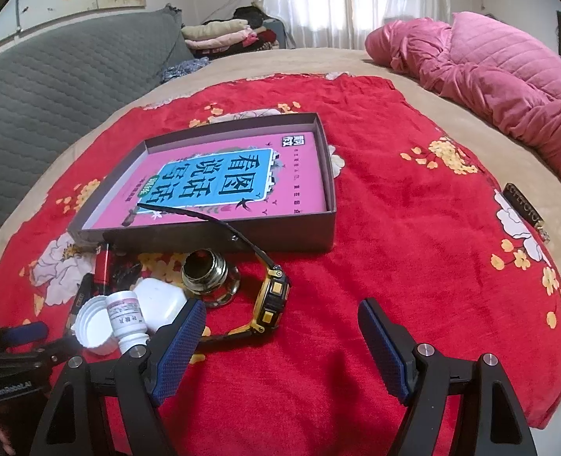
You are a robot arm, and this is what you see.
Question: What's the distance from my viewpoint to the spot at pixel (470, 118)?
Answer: The distance between the lens and the spot at pixel (470, 118) is 421 mm.

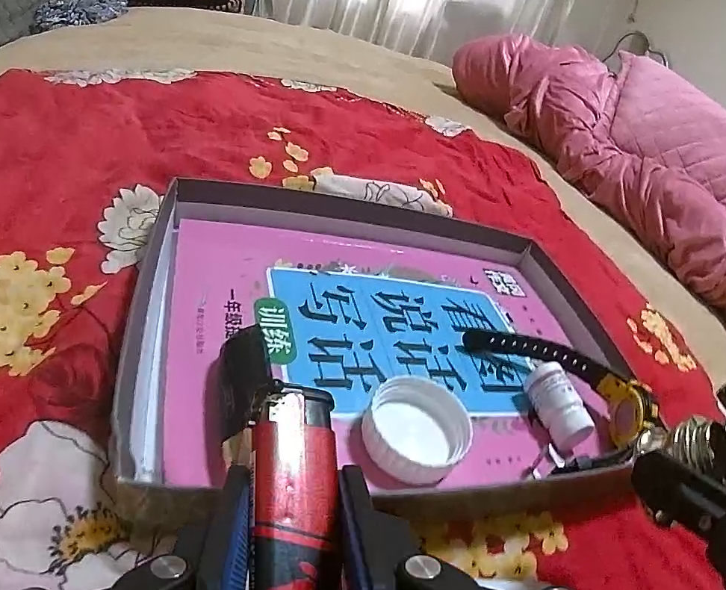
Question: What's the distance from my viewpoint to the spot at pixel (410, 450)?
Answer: The distance between the lens and the spot at pixel (410, 450) is 199 mm.

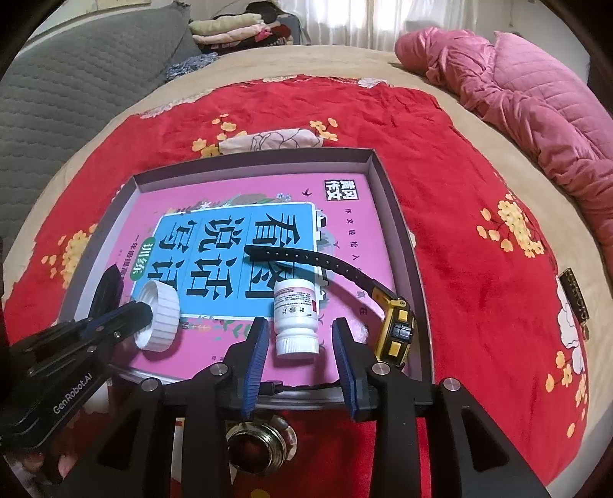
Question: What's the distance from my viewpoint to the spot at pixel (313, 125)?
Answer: The distance between the lens and the spot at pixel (313, 125) is 297 mm.

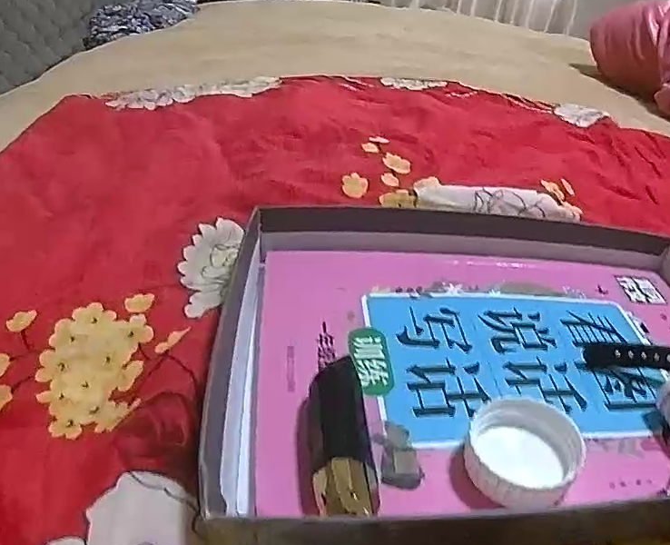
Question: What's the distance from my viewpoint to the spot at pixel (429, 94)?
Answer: The distance between the lens and the spot at pixel (429, 94) is 676 mm.

